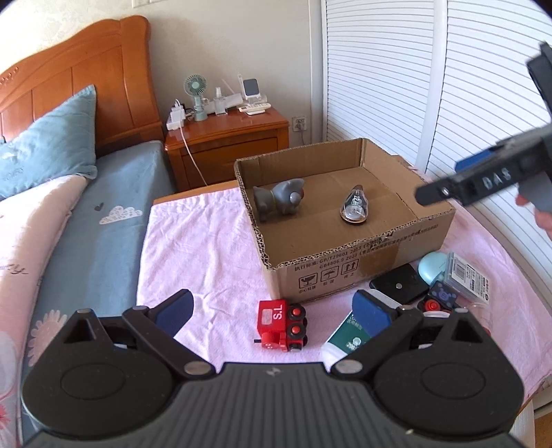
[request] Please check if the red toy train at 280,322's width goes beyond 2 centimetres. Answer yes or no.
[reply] Yes
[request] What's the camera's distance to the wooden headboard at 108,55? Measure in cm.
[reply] The depth is 71.2 centimetres.
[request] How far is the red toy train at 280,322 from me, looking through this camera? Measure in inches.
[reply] The red toy train at 280,322 sits about 9.6 inches away.
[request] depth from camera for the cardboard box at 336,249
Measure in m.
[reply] Close to 0.241 metres.
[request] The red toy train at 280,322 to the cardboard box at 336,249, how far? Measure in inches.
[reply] 3.6 inches
